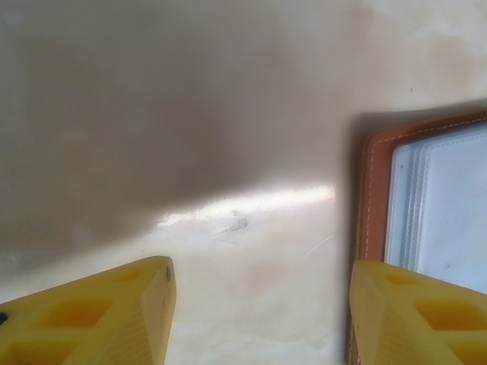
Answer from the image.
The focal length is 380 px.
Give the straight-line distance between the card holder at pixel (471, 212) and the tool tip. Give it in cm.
9.2 cm
